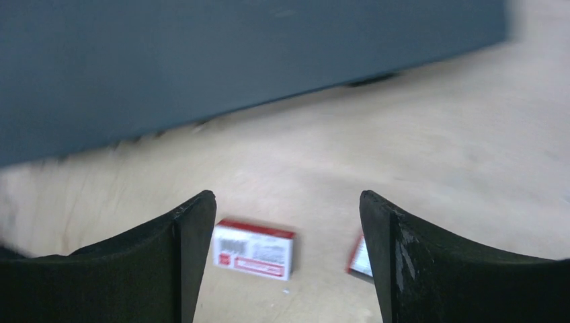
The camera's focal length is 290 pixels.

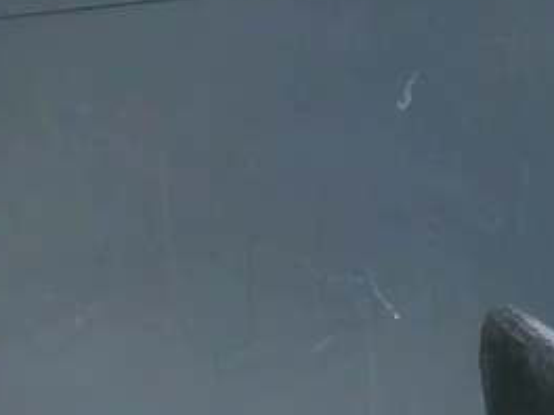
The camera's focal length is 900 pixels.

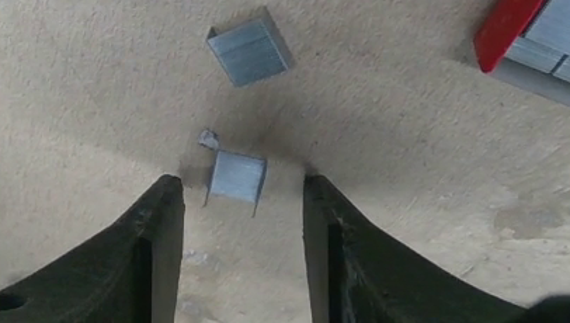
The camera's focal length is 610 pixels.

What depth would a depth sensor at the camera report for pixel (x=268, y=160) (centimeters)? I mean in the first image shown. The distance between the lens and pixel (x=268, y=160) is 23.8cm.
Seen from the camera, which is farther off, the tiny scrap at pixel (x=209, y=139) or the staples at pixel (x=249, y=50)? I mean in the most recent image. Between the tiny scrap at pixel (x=209, y=139) and the staples at pixel (x=249, y=50), the more distant from the lens is the tiny scrap.
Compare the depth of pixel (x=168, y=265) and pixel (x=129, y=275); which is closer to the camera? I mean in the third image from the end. When pixel (x=168, y=265) and pixel (x=129, y=275) are compared by distance to the camera, the closer is pixel (x=129, y=275).
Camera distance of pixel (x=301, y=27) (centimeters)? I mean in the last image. From the lens, pixel (x=301, y=27) is about 12.4cm away.
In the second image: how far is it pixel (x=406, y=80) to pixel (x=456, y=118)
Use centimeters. In the real scene, pixel (x=406, y=80) and pixel (x=456, y=118) are separated by 2.5cm, point to point.
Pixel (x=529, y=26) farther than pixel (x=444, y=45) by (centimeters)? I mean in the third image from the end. The additional distance from the camera to pixel (x=529, y=26), beyond pixel (x=444, y=45), is 2.4cm.
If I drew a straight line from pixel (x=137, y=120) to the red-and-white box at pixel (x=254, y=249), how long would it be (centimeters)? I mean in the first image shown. The Euclidean distance from pixel (x=137, y=120) to the red-and-white box at pixel (x=254, y=249) measures 13.3cm.
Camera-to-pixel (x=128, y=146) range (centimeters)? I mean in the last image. Along the camera's viewing axis, pixel (x=128, y=146) is 15.0cm out.
